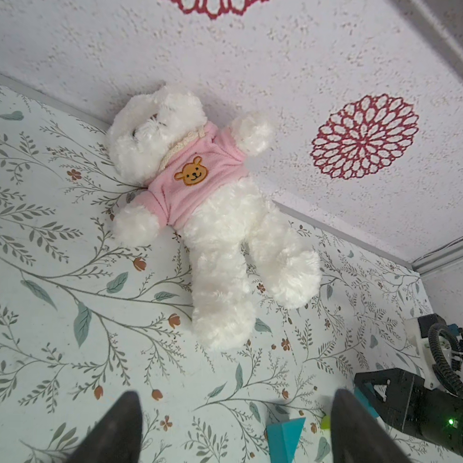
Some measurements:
the teal triangle seen at x=283, y=434 fingertip range: 11.9 inches
